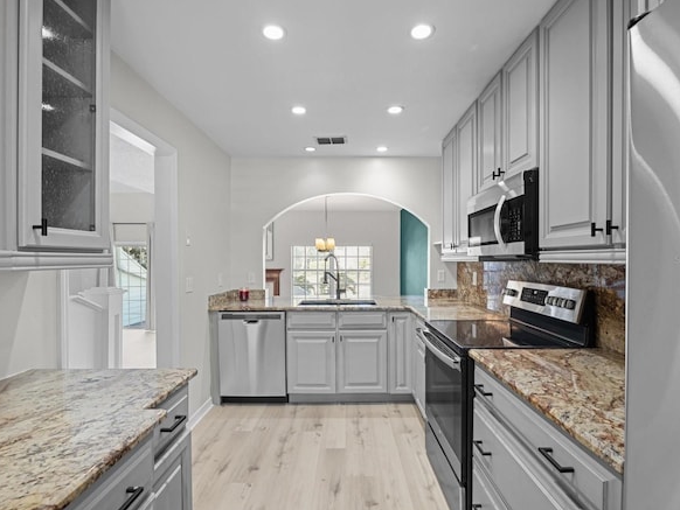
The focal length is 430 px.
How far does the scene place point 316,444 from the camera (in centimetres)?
305

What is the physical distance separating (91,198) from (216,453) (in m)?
2.10

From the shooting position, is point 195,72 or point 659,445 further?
point 195,72

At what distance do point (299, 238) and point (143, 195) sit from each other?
140 inches

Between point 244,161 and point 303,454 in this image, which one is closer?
point 303,454

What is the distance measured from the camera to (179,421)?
4.98ft

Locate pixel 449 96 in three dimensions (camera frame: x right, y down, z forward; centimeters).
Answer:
(70, -102, 279)

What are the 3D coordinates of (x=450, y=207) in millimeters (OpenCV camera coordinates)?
(914, -396, 3566)

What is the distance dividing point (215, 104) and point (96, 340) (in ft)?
6.36

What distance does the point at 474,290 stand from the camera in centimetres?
383

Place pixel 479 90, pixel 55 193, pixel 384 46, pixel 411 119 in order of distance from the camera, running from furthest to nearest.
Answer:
pixel 411 119, pixel 479 90, pixel 384 46, pixel 55 193

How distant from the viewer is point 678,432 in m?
0.63

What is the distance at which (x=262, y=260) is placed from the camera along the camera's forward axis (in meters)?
4.48

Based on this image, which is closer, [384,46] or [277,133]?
[384,46]

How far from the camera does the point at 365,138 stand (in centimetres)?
374

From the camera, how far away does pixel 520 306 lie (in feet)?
8.21

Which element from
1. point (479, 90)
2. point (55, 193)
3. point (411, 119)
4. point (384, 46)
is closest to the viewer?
point (55, 193)

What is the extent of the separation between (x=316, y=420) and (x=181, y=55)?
276 cm

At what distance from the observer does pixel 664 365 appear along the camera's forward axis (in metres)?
0.64

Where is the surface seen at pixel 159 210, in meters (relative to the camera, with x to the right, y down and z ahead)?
(-1.28, -0.31, 3.07)

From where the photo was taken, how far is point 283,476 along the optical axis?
2.59 metres

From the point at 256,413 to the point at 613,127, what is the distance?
3.30m

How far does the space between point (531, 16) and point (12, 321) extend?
242 cm
